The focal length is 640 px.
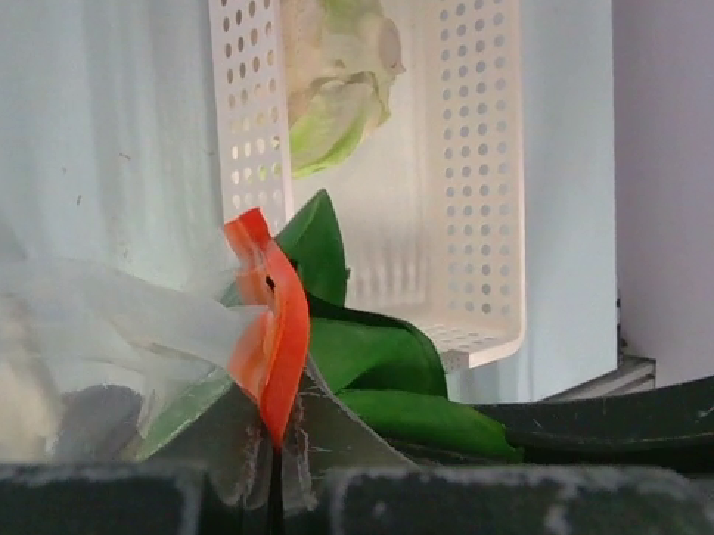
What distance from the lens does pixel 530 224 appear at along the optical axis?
62.4cm

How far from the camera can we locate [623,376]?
0.758 m

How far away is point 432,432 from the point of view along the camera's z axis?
0.606 feet

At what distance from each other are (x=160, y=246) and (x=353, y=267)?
0.154 m

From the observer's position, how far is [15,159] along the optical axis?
1.032 ft

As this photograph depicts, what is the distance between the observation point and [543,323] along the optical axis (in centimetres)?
64.7

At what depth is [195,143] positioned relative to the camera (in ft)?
1.262

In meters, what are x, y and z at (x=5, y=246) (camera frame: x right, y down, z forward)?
(-0.184, -0.011, 0.312)

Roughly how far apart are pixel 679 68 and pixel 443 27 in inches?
14.96

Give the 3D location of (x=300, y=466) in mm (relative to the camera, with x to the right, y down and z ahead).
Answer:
(-7, 24, 77)

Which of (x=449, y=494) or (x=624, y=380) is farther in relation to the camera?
(x=624, y=380)

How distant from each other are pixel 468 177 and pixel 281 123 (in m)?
0.199

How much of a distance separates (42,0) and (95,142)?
0.077 m

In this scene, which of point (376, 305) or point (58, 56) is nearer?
point (58, 56)

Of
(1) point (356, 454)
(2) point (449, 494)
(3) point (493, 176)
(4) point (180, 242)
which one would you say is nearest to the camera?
(2) point (449, 494)

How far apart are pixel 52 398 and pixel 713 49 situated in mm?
730

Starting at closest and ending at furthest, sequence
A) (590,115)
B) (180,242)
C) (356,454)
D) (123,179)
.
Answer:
(356,454) → (123,179) → (180,242) → (590,115)

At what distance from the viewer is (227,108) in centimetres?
37.9

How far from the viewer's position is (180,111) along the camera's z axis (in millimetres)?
377

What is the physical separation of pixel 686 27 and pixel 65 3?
0.662 meters

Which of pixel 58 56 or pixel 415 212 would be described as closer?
pixel 58 56

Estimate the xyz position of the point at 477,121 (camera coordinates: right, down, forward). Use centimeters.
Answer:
(8.7, -10.8, 48.2)

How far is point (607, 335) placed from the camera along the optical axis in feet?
2.397
